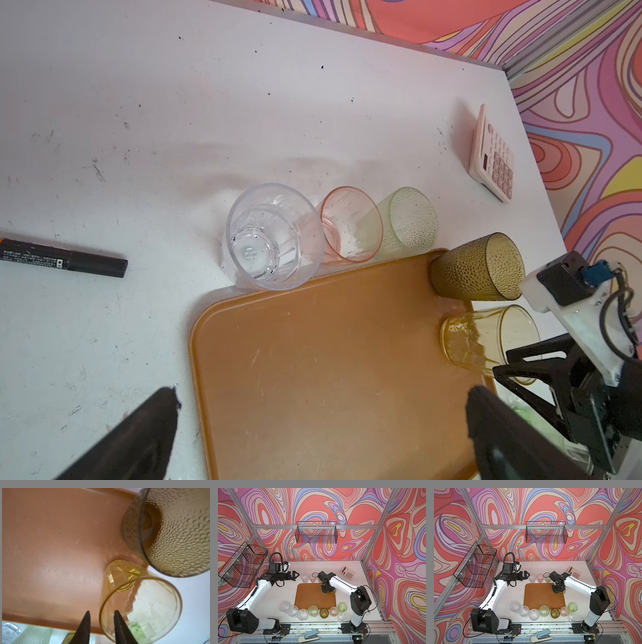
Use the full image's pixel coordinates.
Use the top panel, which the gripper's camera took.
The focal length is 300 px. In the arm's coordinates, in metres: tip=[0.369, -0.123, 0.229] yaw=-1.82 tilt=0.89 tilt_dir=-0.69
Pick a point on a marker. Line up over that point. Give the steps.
Marker: at (12, 252)
Spot straight below the gripper: (210, 366)
Gap right in the image ≈ -0.148 m
Gap up in the image ≈ 0.079 m
Image right, in the arm's axes = (cos(yaw), sin(yaw)) = (cos(-1.82), sin(-1.82)) = (-0.247, -0.969)
Image up, in the arm's axes = (-sin(yaw), cos(yaw)) = (0.969, -0.247)
Move = gap right × image right + gap up × image up = -0.148 × (-0.247, -0.969) + 0.079 × (0.969, -0.247) = (0.113, 0.124) m
Goal = tip + move = (0.369, -0.123) + (0.113, 0.124) = (0.482, 0.001) m
Length of the move = √(0.113² + 0.124²) = 0.168 m
Lined up before the move (within 0.02 m)? 0.168 ≥ 0.02, so no
